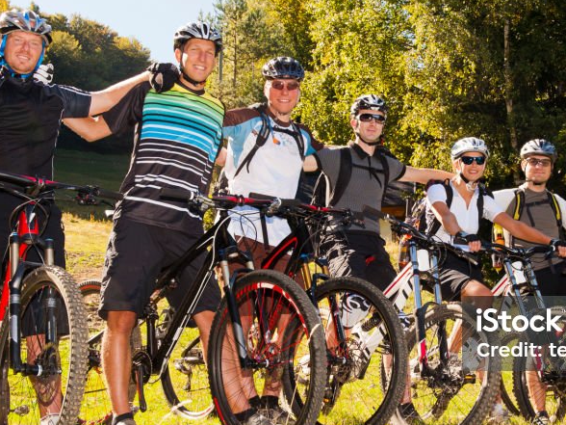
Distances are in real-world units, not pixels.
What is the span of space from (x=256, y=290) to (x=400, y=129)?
18105mm

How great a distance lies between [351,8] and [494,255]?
21.8 metres

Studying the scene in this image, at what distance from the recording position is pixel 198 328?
4902 mm

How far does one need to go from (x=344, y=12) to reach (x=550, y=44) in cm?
1080

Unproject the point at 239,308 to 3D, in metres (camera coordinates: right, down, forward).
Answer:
(-0.27, 0.61, 4.39)

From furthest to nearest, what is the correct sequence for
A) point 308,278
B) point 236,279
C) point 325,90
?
point 325,90
point 308,278
point 236,279

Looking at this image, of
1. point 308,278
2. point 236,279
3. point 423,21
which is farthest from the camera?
point 423,21

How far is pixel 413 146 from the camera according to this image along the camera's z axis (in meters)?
22.4

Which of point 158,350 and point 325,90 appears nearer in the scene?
point 158,350

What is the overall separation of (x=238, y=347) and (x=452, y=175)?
10.6 feet

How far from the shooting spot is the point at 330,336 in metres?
4.55

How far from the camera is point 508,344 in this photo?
548 centimetres

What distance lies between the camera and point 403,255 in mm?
5556

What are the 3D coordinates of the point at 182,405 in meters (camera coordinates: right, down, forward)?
(-0.78, 1.52, 5.50)

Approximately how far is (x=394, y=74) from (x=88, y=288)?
18.0 meters

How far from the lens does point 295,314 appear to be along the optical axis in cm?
419

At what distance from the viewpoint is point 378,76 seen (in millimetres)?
22656

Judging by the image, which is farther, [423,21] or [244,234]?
[423,21]

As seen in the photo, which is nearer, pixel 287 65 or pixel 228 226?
pixel 228 226

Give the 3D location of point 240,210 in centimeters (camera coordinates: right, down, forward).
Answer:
(-30, -1, 503)

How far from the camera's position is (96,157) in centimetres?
6765

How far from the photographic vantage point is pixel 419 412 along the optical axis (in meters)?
5.35

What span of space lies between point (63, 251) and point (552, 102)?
1524cm
